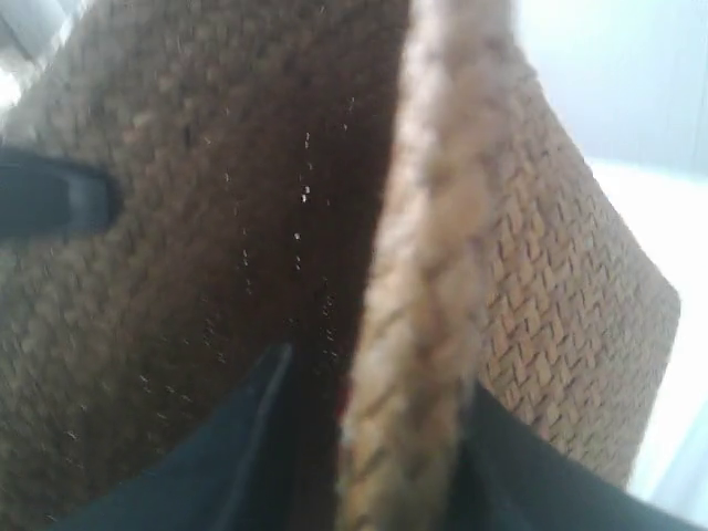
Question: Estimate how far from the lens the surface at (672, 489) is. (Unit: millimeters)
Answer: Its depth is about 404 millimeters.

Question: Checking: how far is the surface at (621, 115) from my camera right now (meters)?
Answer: That's 0.827 meters.

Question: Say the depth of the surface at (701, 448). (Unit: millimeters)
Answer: 420 millimeters or so.

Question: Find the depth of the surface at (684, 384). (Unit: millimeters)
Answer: Maybe 463 millimeters.

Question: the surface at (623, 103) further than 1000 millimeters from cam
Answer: Nope

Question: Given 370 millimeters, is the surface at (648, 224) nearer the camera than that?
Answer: Nope

